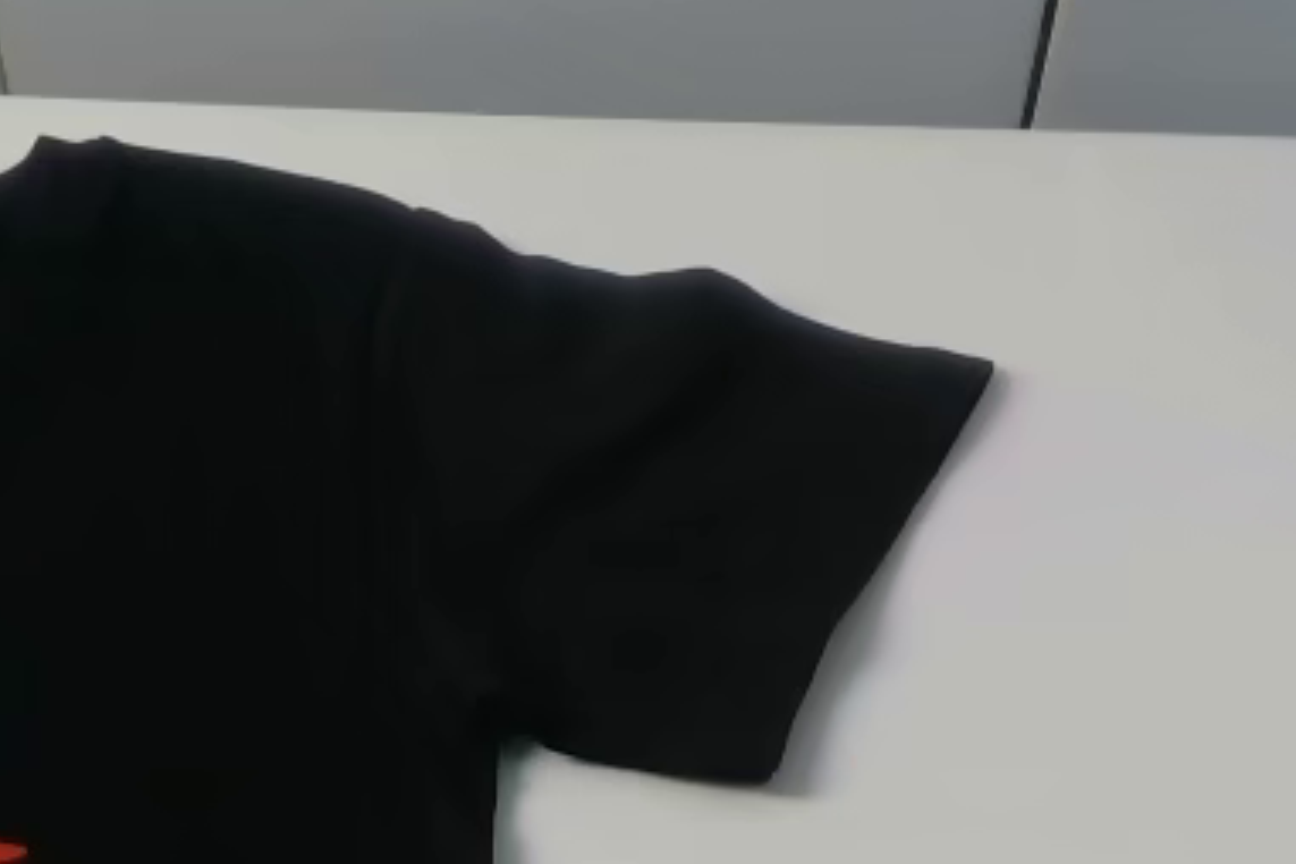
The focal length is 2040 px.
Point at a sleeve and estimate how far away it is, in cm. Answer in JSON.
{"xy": [661, 474], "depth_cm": 54.3}
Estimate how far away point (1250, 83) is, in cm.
73.0
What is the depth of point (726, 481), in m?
0.543
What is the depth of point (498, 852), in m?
0.461
